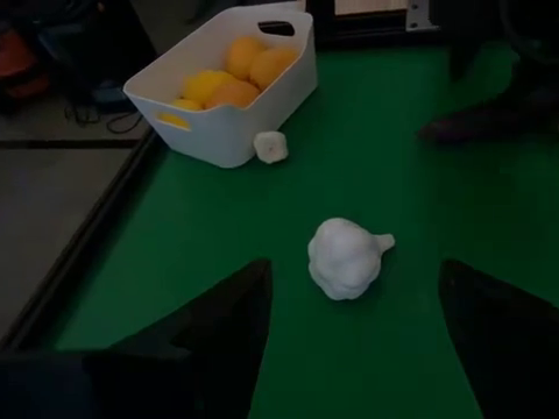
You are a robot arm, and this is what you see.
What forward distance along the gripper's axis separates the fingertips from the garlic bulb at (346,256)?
Something like 13.7 cm.

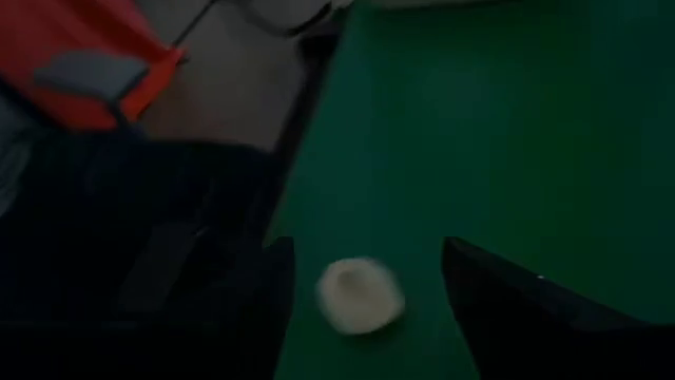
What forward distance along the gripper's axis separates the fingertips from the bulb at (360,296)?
Something like 2.5 cm.

